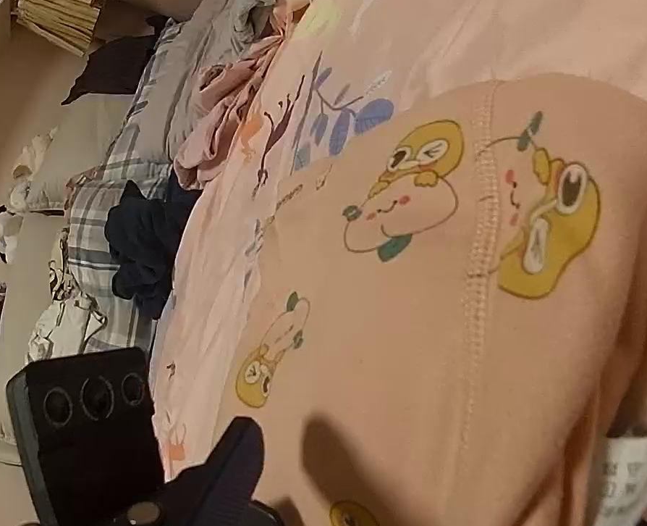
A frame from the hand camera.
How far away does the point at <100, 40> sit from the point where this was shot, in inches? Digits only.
58.8
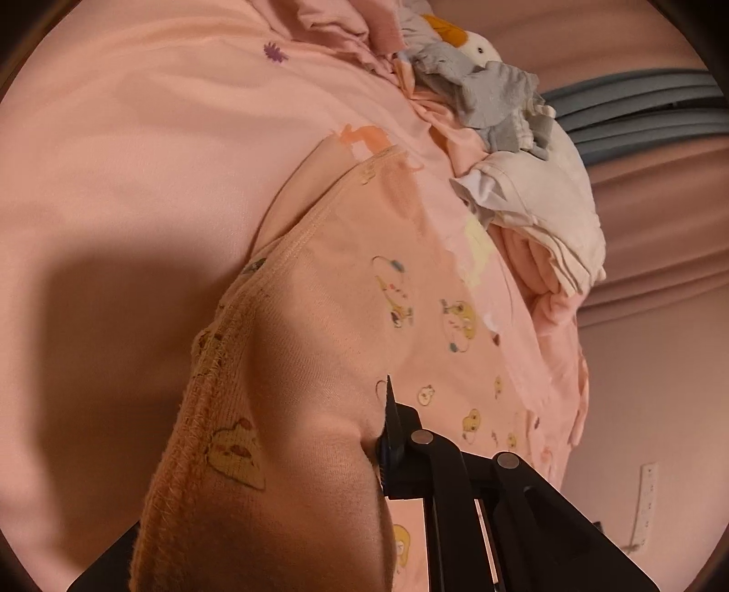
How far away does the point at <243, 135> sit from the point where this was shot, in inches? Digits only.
4.5
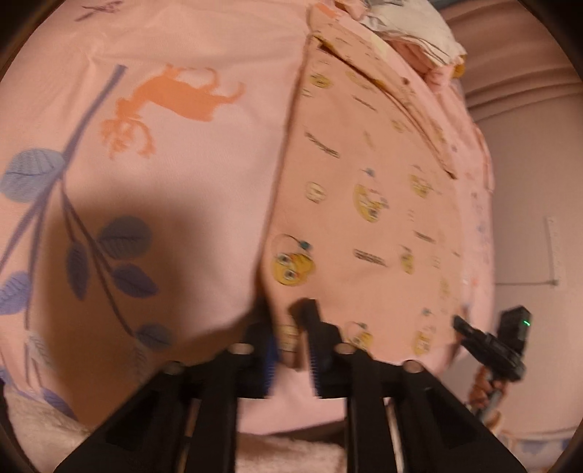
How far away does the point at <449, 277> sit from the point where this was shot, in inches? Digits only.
9.9
